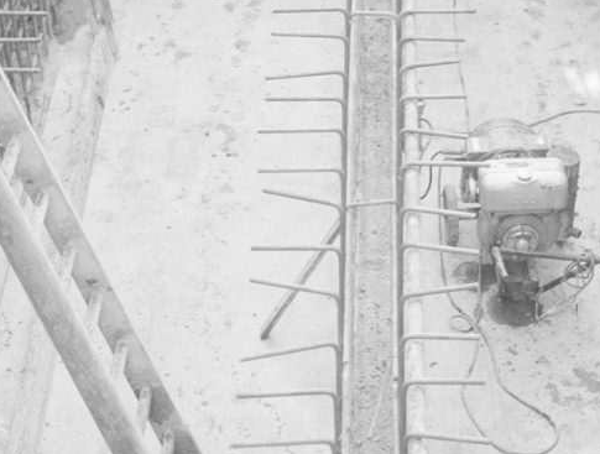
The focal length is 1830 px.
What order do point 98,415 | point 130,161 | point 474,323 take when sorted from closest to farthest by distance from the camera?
point 98,415
point 474,323
point 130,161

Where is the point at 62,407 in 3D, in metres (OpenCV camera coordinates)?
(-1.36, 1.03, 10.43)

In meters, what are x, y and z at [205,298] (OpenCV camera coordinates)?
(-0.58, 0.44, 11.19)

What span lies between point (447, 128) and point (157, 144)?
6.61ft

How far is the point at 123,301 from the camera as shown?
1114 centimetres

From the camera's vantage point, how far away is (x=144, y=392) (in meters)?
8.02

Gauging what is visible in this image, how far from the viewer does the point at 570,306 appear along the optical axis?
1106 cm

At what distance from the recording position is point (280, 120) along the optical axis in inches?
504

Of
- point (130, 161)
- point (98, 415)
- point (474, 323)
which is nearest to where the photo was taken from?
point (98, 415)

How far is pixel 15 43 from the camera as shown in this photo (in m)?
12.2

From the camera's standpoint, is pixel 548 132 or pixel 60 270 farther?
pixel 548 132

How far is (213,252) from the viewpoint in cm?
1157

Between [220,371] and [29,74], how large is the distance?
314 cm

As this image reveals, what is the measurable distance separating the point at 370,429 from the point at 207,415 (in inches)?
38.6

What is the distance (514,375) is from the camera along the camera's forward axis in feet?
34.7

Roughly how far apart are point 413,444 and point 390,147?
4.37 metres

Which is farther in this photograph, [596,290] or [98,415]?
[596,290]

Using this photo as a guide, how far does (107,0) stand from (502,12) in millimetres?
3027

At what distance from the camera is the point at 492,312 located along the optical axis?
11.0m

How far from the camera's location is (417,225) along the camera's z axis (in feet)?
30.6

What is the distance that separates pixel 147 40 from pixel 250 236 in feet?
8.85

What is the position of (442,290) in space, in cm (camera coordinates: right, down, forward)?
(65, 29, 839)
